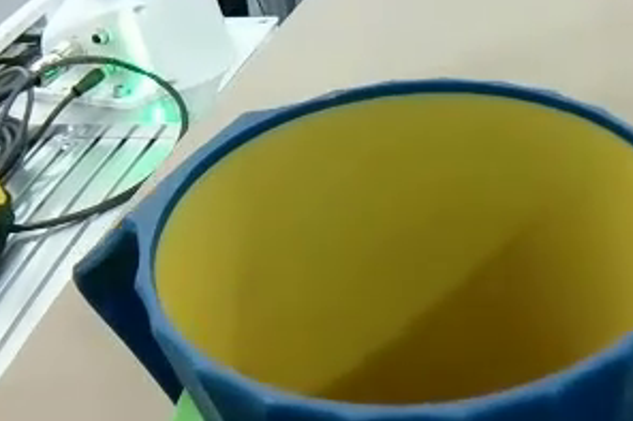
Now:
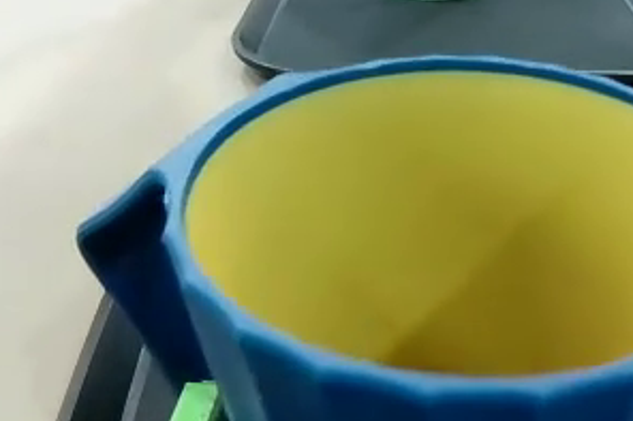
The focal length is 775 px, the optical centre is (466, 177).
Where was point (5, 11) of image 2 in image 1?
[420, 5]
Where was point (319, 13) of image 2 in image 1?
out of view
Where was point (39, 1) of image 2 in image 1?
out of view
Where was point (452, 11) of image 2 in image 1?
out of view
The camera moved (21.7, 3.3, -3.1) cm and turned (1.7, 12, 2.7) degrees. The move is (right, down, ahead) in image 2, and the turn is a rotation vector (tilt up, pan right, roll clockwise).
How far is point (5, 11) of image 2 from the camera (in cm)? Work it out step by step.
Match in image 1: (420, 5)
Lens distortion: too large to triangulate
Depth ≈ 51.2 cm
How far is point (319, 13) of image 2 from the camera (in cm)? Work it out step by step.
Match in image 1: out of view, so can't triangulate
Depth ≈ 48.4 cm
